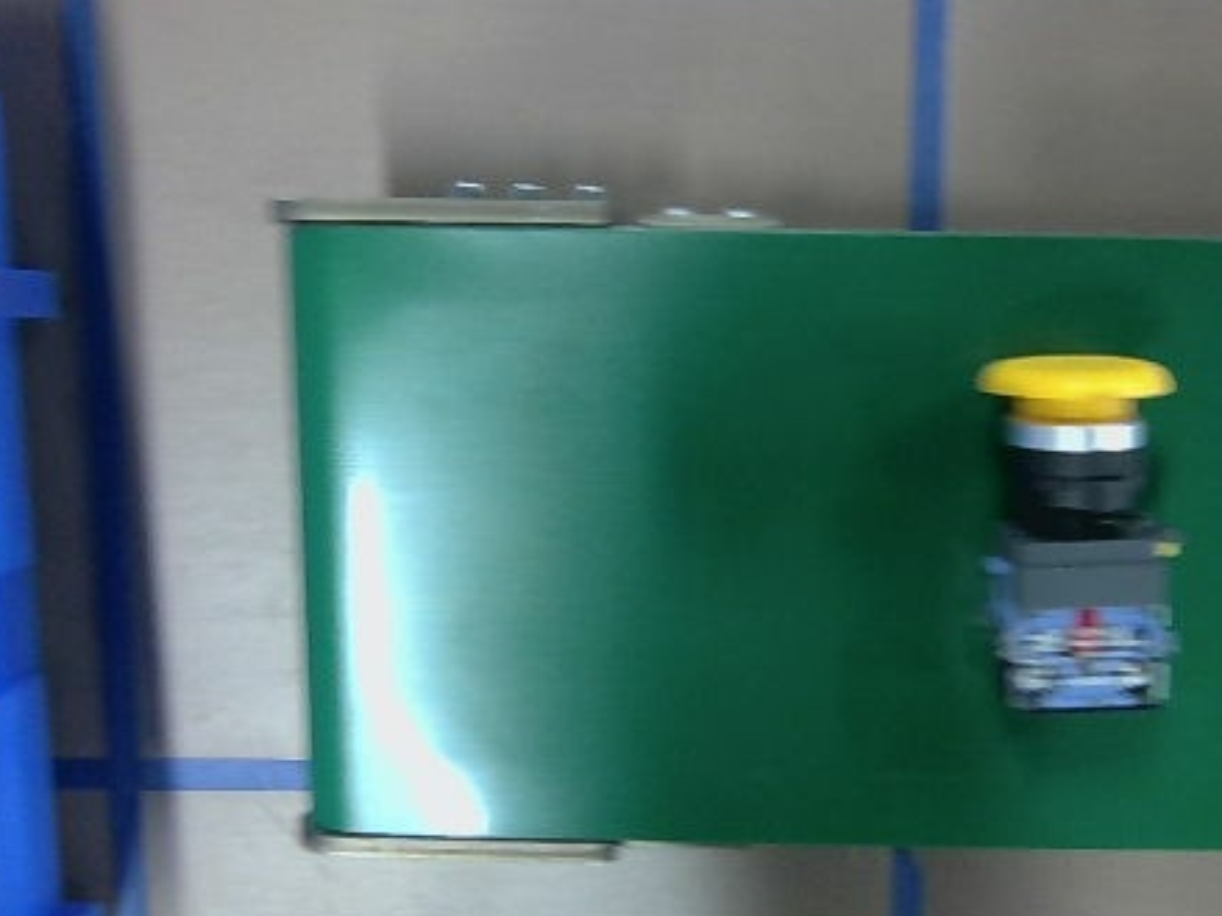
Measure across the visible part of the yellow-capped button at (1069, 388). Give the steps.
Real span: about 4.3 cm
Endpoints: (981, 388), (1173, 388)
Span in the image = 1173 - 981 = 192 px
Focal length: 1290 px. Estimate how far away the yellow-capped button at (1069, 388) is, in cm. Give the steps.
Depth = focal length * real span / span in the image = 1290 * 4.3 / 192 = 28.9 cm
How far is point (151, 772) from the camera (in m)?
0.395
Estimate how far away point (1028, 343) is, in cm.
30.7
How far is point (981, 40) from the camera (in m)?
0.363
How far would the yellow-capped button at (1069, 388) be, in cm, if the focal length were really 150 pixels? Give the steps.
Depth = focal length * real span / span in the image = 150 * 4.3 / 192 = 3.4 cm
